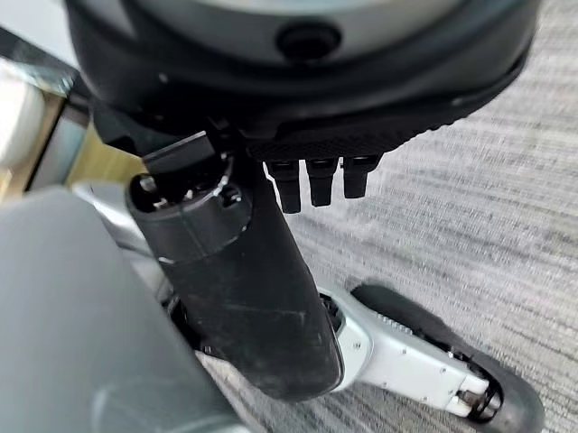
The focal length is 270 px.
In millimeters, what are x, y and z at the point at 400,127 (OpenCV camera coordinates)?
(26, -22, 63)

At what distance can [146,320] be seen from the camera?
0.117 meters

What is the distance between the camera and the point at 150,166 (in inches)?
2.46

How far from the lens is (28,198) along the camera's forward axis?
0.139 m

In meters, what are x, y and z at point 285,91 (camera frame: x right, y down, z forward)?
(0.000, -0.024, 0.050)

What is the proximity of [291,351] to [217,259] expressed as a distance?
36 millimetres

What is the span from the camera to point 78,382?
0.302 ft

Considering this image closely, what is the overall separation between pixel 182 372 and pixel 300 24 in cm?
12.1

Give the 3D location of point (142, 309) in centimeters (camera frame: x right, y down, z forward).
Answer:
(-6.3, 3.7, 11.9)

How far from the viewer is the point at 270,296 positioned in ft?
0.237

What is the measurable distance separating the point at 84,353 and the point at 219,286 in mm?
70

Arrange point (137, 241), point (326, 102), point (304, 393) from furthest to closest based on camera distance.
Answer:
point (137, 241) > point (304, 393) > point (326, 102)

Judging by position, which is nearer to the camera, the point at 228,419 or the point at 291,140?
the point at 291,140

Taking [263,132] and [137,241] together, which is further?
[137,241]

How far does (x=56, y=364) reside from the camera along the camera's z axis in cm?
9.3

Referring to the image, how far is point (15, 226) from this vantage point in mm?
120

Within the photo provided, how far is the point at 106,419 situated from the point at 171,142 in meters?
0.092

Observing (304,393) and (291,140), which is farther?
(304,393)

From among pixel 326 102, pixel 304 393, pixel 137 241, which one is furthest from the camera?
pixel 137 241

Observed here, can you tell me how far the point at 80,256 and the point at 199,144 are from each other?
0.104m

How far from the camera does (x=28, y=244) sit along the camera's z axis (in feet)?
0.384

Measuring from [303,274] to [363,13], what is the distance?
63 mm

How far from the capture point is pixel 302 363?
3.36 inches
